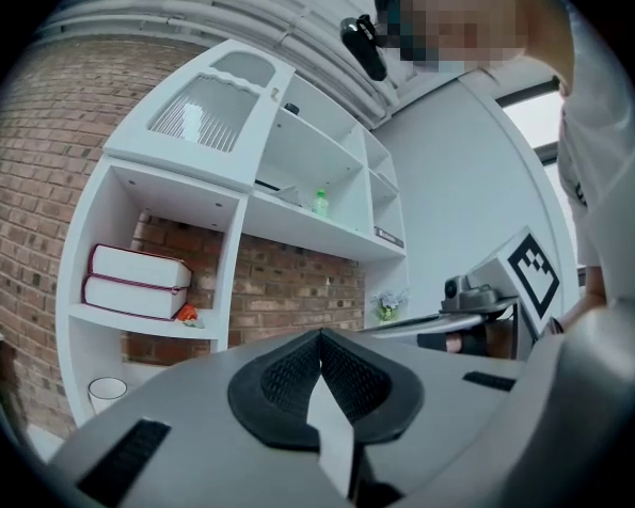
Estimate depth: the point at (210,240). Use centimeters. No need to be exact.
About 49 cm from the camera.
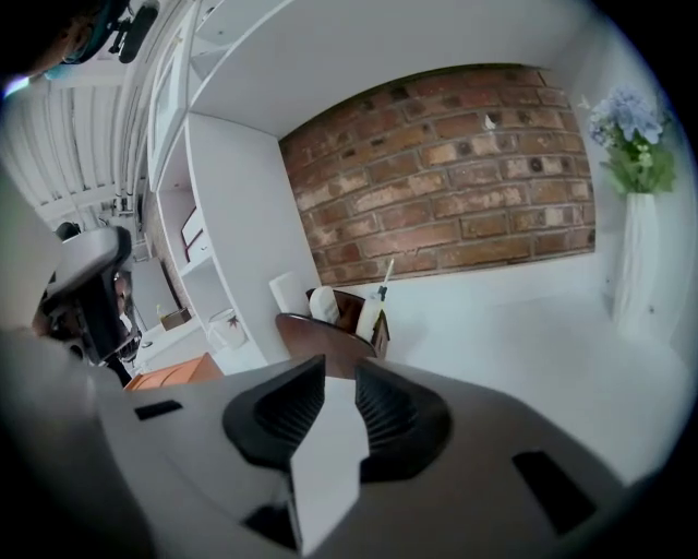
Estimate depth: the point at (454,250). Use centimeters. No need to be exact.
About 34 cm from the camera.
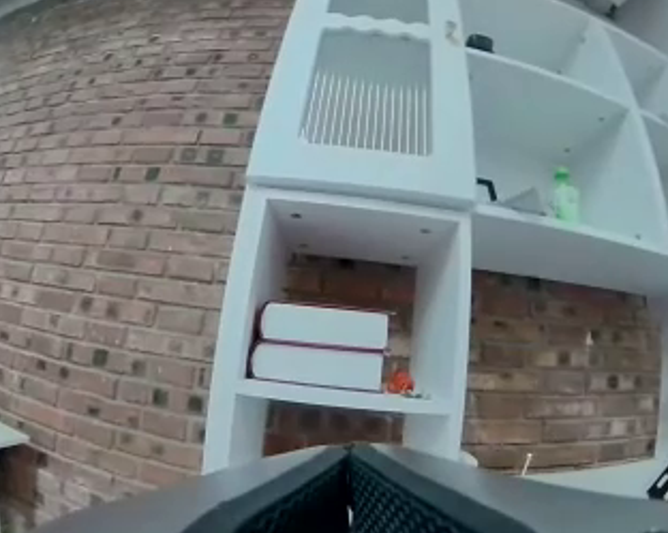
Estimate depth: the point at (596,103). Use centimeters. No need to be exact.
About 51 cm from the camera.
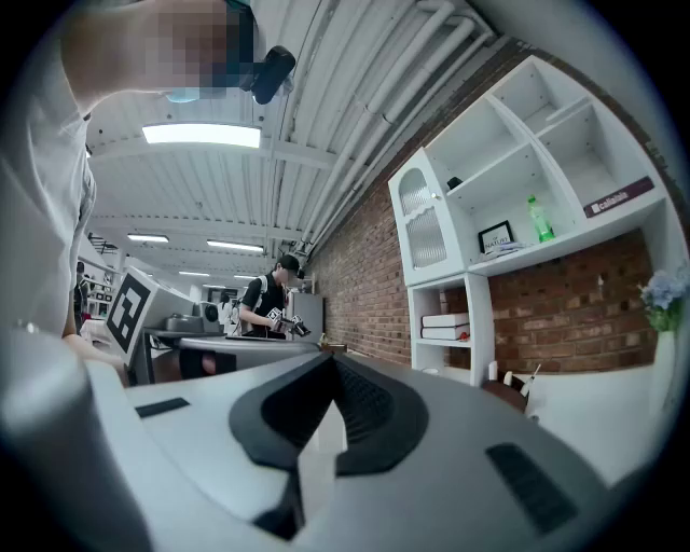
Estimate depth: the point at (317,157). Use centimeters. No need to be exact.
About 156 cm from the camera.
